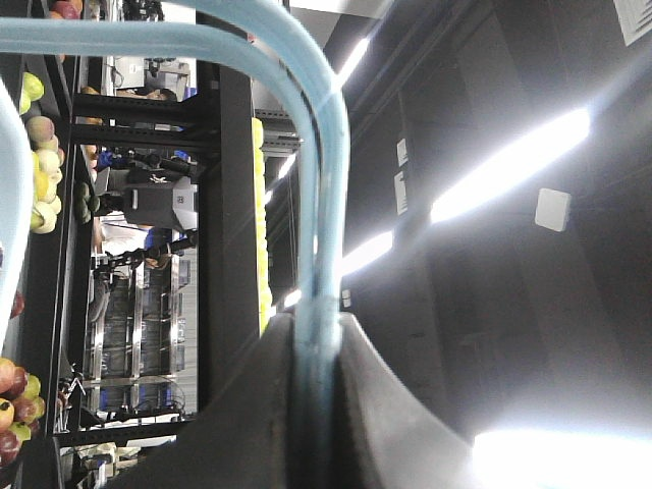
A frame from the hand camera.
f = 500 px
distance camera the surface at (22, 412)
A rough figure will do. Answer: 4 feet.
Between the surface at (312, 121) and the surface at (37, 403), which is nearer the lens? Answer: The surface at (312, 121).
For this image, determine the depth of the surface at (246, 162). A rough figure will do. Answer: 5 feet.
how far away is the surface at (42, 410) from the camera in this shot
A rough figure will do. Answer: 5 feet.
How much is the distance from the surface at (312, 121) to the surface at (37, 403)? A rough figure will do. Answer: 5 feet.
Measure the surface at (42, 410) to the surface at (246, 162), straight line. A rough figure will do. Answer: 3 feet.
